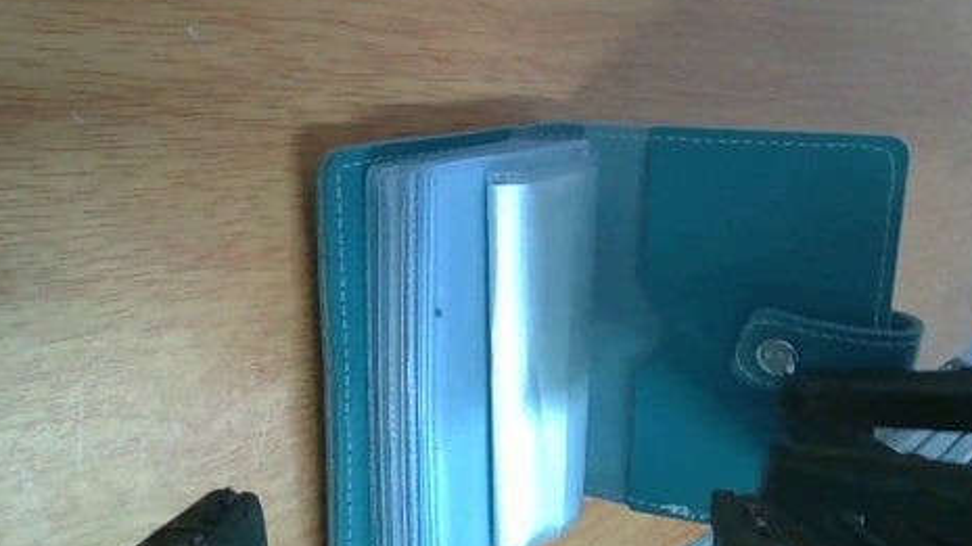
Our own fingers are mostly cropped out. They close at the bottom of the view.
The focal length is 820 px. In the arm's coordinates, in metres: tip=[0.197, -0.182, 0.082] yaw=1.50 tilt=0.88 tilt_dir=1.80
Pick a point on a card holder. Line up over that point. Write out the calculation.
Card holder: pixel (743, 243)
Going straight down, the gripper lands at: (165, 374)
Offset right in the image ~ 0.117 m
Offset up in the image ~ 0.012 m
Image right, in the arm's axes = (cos(yaw), sin(yaw)) = (cos(1.50), sin(1.50)) = (0.071, 0.997)
Image up, in the arm's axes = (-sin(yaw), cos(yaw)) = (-0.997, 0.071)
Move = offset right * image right + offset up * image up = 0.117 * (0.071, 0.997) + 0.012 * (-0.997, 0.071) = (-0.004, 0.118) m
Goal = tip + move = (0.197, -0.182) + (-0.004, 0.118) = (0.193, -0.064) m
Length of the move = sqrt((-0.004)**2 + 0.118**2) = 0.118 m
Lined up to begin with (within 0.02 m)? 0.118 >= 0.02, so no
